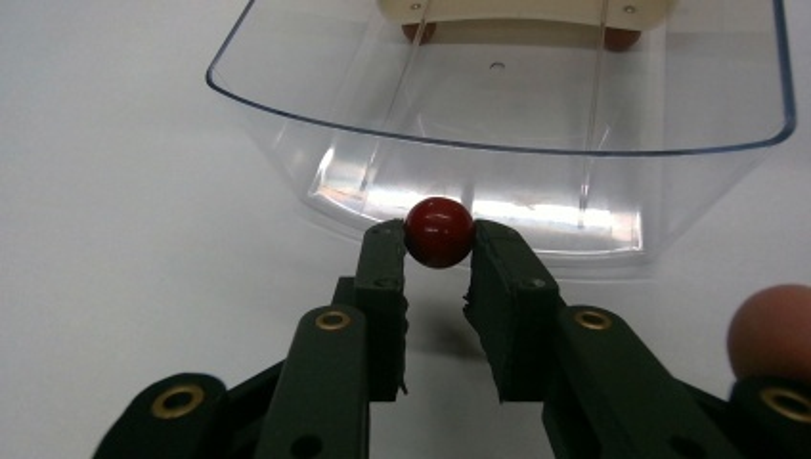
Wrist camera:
Prompt: What gripper opening do I need for the small glossy red ball?
Response: 1.6 centimeters.

Prompt: For this image, determine the depth of the small glossy red ball.
(A) 9.4 centimeters (B) 6.2 centimeters
Response: (A)

